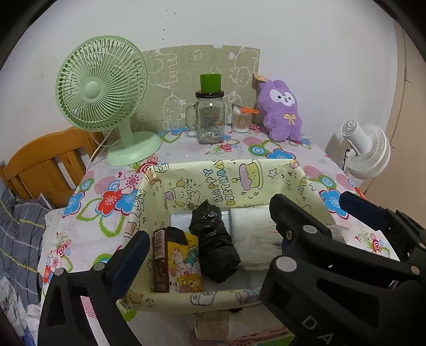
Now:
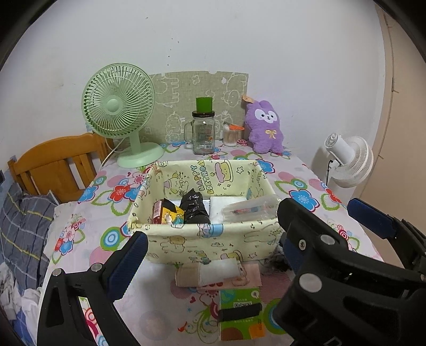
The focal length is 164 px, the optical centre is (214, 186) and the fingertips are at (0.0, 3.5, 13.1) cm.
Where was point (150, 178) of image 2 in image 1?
[144, 194]
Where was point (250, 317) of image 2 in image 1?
out of view
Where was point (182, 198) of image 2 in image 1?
[192, 213]
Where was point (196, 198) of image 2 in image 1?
[214, 216]
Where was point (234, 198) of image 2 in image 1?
[262, 209]
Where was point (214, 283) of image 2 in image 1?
[248, 335]
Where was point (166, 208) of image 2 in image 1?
[172, 243]
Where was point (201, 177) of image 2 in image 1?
[219, 184]
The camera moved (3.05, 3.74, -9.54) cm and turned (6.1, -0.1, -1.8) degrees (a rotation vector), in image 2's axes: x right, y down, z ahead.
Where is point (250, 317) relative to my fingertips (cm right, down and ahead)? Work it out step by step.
In image 1: out of view, so can't triangulate
Depth by eye: about 14.7 cm
Right of the camera: about 4.3 cm
Down from the camera: about 15.9 cm
From the fingertips = (right, down, depth) - fingertips = (4.3, 15.9, 14.7) - (0.0, 3.5, 13.1) = (4.3, 12.4, 1.6) cm
Is that point where the fingertips would close? no
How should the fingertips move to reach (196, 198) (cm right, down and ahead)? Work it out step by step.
In image 1: (214, 216)
Lens distortion: small
Without the rotation = (214, 216) rotated by (-6.1, 0.1, 1.8) degrees = (213, 234)
Shift in y = 234 - 198 = 36 px
Pixels from centre = 234 - 186 = 48 px
Depth = (focal length * move down - pixels from centre * move ahead) / shift = (164 * 3.74 - 48 * (-9.54)) / 36 = (613.36 - (-457.92)) / 36 = 1071.28 / 36 = 29.8 cm
Right of the camera = (x - centre x) * depth / focal length = (196 - 214) * 29.8 / 164 = -3.3 cm
Down from the camera = (y - centre y) * depth / focal length = (198 - 186) * 29.8 / 164 = 2.2 cm
From the fingertips = (right, down, depth) - fingertips = (-3.3, 2.2, 29.8) - (0.0, 3.5, 13.1) = (-3.3, -1.3, 16.7) cm
Is that point where the fingertips would close? no
